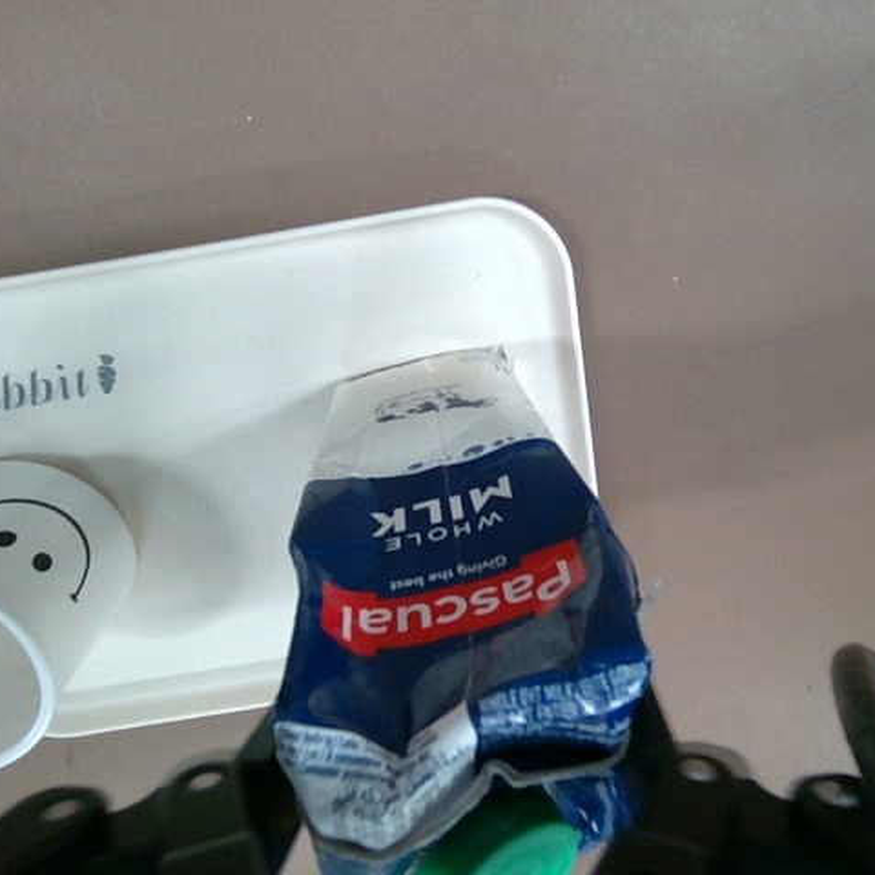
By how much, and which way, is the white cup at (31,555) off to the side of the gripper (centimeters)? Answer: left 17.1 centimeters
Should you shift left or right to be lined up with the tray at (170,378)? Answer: left
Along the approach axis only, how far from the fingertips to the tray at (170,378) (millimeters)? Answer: 136 millimeters
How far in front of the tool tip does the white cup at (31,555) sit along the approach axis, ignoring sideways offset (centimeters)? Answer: 10.2 centimeters
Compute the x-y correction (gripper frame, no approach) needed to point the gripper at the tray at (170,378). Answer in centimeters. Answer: left 13.1 centimeters / up 7.0 centimeters
